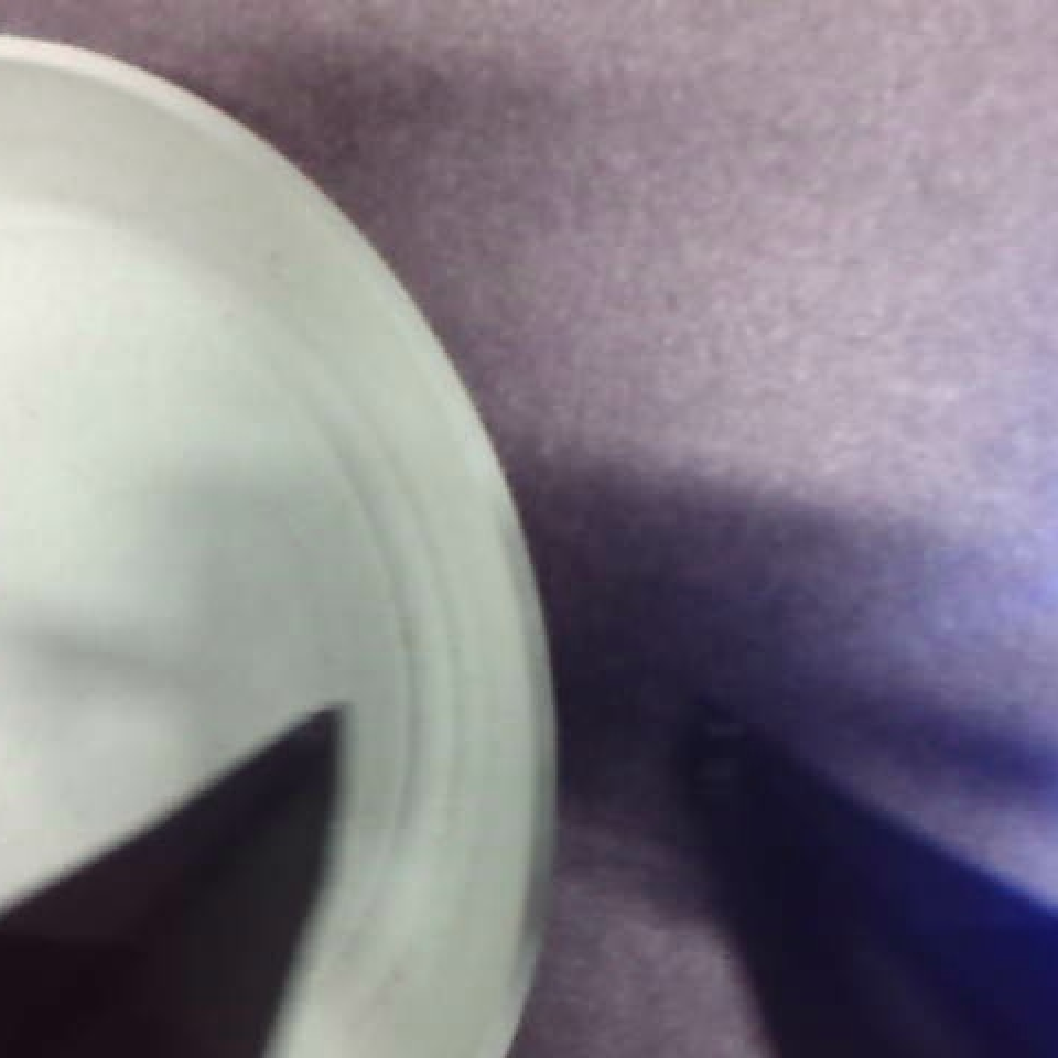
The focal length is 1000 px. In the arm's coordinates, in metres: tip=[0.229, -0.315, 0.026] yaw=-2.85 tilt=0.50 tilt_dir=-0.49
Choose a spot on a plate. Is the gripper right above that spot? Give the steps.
Plate: pixel (82, 488)
Where the gripper would land: (524, 728)
Gap right in the image ≈ -0.072 m
Gap up in the image ≈ 0.034 m
Image right, in the arm's axes = (cos(yaw), sin(yaw)) = (cos(-2.85), sin(-2.85)) = (-0.958, -0.287)
Image up, in the arm's axes = (-sin(yaw), cos(yaw)) = (0.287, -0.958)
Move = gap right × image right + gap up × image up = -0.072 × (-0.958, -0.287) + 0.034 × (0.287, -0.958) = (0.079, -0.012) m
New position = tip + move = (0.229, -0.315) + (0.079, -0.012) = (0.308, -0.327) m
Distance to move = √(0.079² + (-0.012)²) = 0.080 m
Lined up (within 0.02 m)? 0.080 ≥ 0.02, so no
